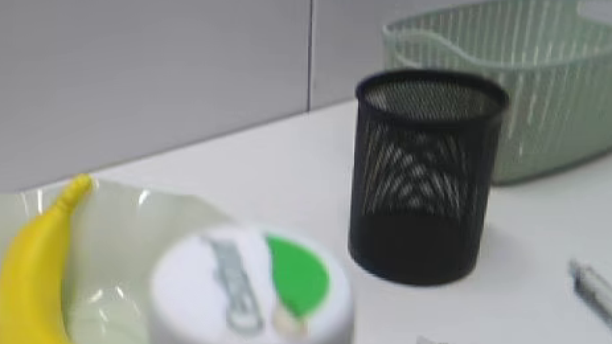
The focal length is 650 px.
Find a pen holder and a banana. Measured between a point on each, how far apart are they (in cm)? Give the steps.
Pen holder: pixel (427, 135), depth ~ 33.0 cm
Banana: pixel (28, 340), depth ~ 27.8 cm
Offset across the image ~ 20.9 cm
Depth offset = 33.0 - 27.8 = 5.2 cm
Total distance = sqrt(offset across the image**2 + depth offset**2) = sqrt(20.9**2 + 5.2**2) = 21.5 cm
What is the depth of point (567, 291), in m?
0.365
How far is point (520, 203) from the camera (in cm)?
45.0
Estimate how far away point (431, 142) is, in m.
0.331
